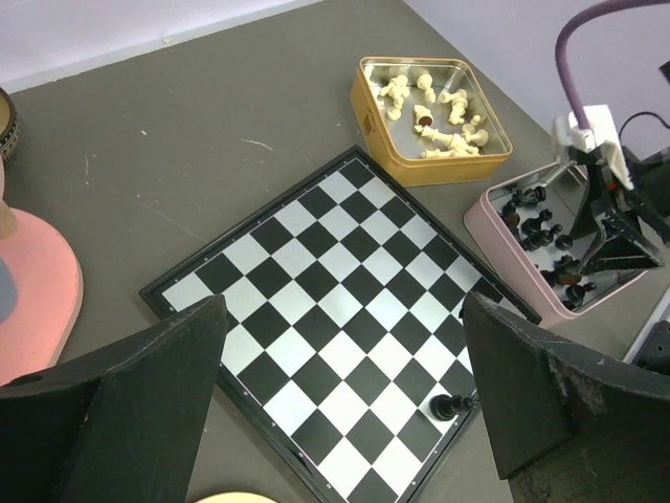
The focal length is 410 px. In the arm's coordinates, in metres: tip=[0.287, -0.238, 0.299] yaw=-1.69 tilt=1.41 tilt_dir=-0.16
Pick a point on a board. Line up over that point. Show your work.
Board: pixel (345, 283)
Where the gripper would land: (277, 415)
Offset right in the picture: about 0.062 m
Offset up in the picture: about 0.134 m
Picture right, in the arm's axes = (cos(yaw), sin(yaw)) = (cos(-1.69), sin(-1.69)) = (-0.119, -0.993)
Picture up, in the arm's axes = (-sin(yaw), cos(yaw)) = (0.993, -0.119)
Move = offset right * picture right + offset up * picture up = 0.062 * (-0.119, -0.993) + 0.134 * (0.993, -0.119) = (0.126, -0.078) m
Goal = tip + move = (0.287, -0.238) + (0.126, -0.078) = (0.413, -0.316) m
Distance to move = sqrt(0.126^2 + (-0.078)^2) = 0.148 m
Lined up before moving (within 0.02 m)? 0.148 >= 0.02, so no
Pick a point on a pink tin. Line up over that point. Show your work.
Pink tin: pixel (515, 264)
Where the gripper would land: (277, 415)
Offset right in the picture: about 0.269 m
Offset up in the picture: about 0.176 m
Picture right, in the arm's axes = (cos(yaw), sin(yaw)) = (cos(-1.69), sin(-1.69)) = (-0.119, -0.993)
Picture up, in the arm's axes = (-sin(yaw), cos(yaw)) = (0.993, -0.119)
Move = offset right * picture right + offset up * picture up = 0.269 * (-0.119, -0.993) + 0.176 * (0.993, -0.119) = (0.143, -0.288) m
Goal = tip + move = (0.287, -0.238) + (0.143, -0.288) = (0.430, -0.526) m
Distance to move = sqrt(0.143^2 + (-0.288)^2) = 0.322 m
Lined up before moving (within 0.02 m)? 0.322 >= 0.02, so no
